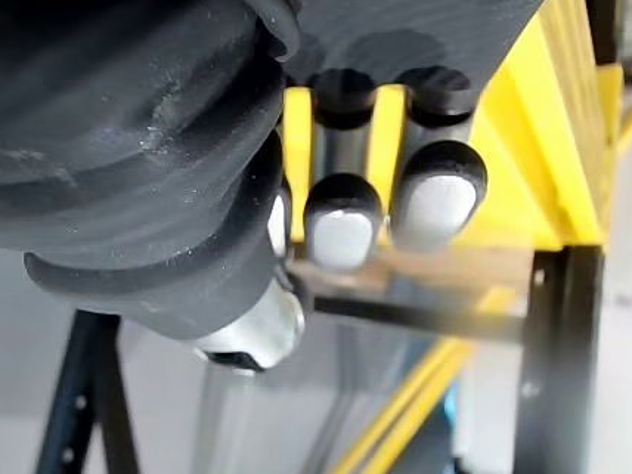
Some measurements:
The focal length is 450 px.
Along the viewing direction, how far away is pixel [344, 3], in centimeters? Somewhere near 7.6 centimeters.
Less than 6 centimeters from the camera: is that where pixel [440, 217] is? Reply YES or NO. NO
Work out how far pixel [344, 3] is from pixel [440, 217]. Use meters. Estimated: 0.063 meters.
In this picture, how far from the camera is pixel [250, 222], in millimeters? Roughly 79 millimeters from the viewpoint.
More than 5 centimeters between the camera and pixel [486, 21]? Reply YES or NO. YES
